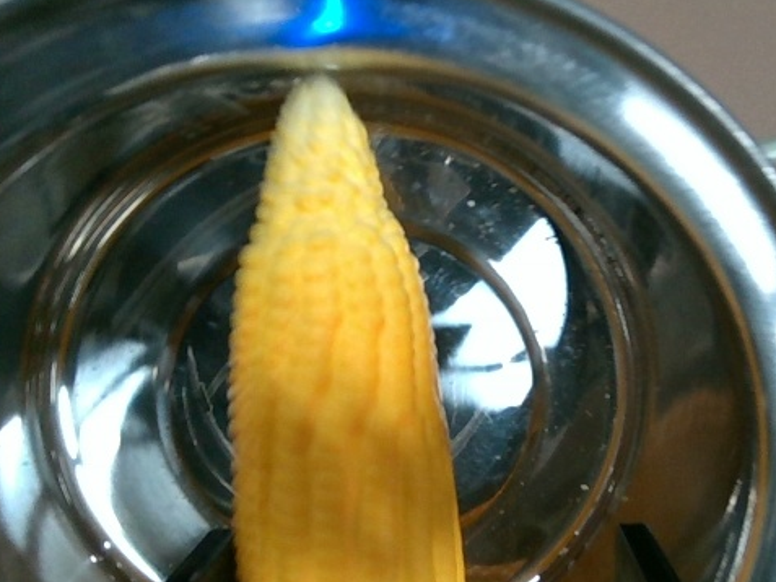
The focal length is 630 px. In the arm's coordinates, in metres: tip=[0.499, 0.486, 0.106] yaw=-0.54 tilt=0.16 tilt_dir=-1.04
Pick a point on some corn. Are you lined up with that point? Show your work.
Corn: pixel (332, 402)
Where the gripper would land: (432, 533)
Offset right in the image ≈ -0.023 m
Offset up in the image ≈ 0.044 m
Image right, in the arm's axes = (cos(yaw), sin(yaw)) = (cos(-0.54), sin(-0.54)) = (0.858, -0.514)
Image up, in the arm's axes = (-sin(yaw), cos(yaw)) = (0.514, 0.858)
Move = offset right × image right + offset up × image up = -0.023 × (0.858, -0.514) + 0.044 × (0.514, 0.858) = (0.003, 0.050) m
Target = tip + move = (0.499, 0.486) + (0.003, 0.050) = (0.502, 0.536) m
Length of the move = √(0.003² + 0.050²) = 0.050 m
Lined up (within 0.02 m)? 0.050 ≥ 0.02, so no
